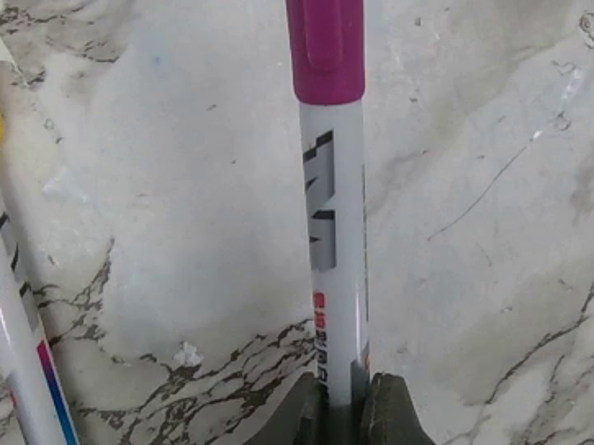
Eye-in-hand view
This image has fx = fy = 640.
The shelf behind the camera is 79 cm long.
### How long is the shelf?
The shelf is 79 cm long.

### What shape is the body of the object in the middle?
A long, thin cylinder.

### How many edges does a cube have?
Twelve edges.

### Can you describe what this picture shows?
A white marker with a magenta cap stands out in the middle, with dark gripper fingers at its lower end. Part of another white item with coloured markings shows at the left edge. The surface behind them is pale with dark, marble-like veins.

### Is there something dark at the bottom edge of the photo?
Yes, dark gripper fingers.

